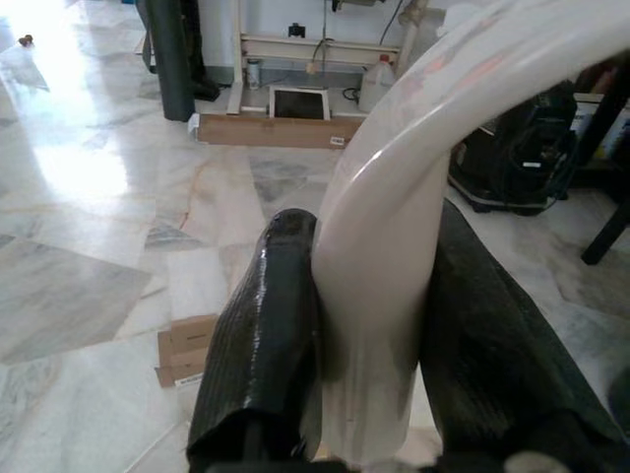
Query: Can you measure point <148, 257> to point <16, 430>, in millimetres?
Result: 441mm
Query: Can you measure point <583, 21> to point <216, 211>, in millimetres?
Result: 1174mm
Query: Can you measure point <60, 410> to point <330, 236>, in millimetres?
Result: 884mm
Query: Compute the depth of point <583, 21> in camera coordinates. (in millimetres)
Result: 73mm
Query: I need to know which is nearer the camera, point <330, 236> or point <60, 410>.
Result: Point <330, 236>
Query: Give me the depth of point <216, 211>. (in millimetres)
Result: 1194mm
